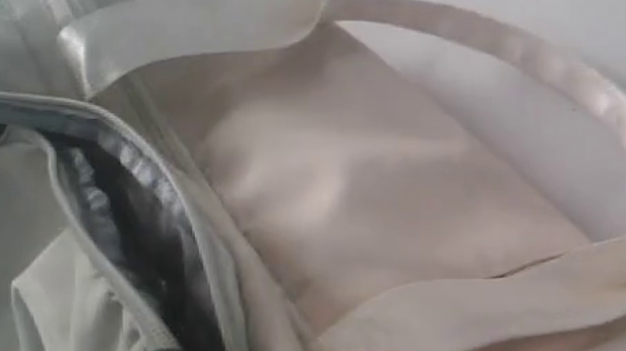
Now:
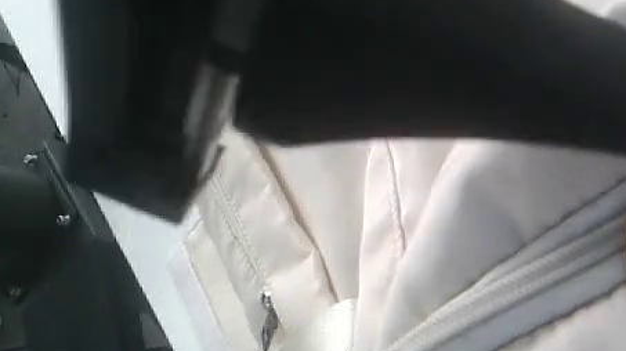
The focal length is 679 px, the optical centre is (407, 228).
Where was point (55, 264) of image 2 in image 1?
out of view
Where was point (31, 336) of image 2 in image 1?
out of view
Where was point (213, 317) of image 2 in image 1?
out of view
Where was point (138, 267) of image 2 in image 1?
out of view
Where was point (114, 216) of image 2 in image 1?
out of view
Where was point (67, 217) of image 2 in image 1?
out of view
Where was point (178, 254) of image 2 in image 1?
out of view
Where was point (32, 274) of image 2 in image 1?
out of view
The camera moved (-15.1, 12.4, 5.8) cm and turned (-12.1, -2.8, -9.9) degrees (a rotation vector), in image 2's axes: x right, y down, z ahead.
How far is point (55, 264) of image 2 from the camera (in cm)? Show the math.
Match in image 1: out of view, so can't triangulate
Estimated depth ≈ 51.6 cm
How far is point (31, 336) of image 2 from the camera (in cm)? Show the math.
Match in image 1: out of view, so can't triangulate
Estimated depth ≈ 55.3 cm
